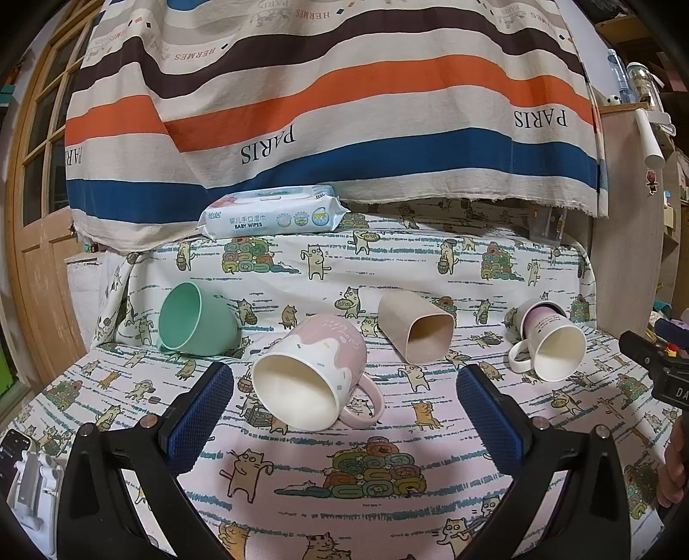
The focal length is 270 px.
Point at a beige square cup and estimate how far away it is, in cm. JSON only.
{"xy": [408, 327], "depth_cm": 30.6}
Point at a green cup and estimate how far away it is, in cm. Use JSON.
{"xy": [180, 331], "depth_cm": 32.0}
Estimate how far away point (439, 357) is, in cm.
33.3
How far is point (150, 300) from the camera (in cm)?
36.2
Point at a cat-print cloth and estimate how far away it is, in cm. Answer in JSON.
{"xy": [414, 483], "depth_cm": 15.5}
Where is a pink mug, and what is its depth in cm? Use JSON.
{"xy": [305, 380], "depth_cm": 22.9}
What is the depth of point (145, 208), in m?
0.312
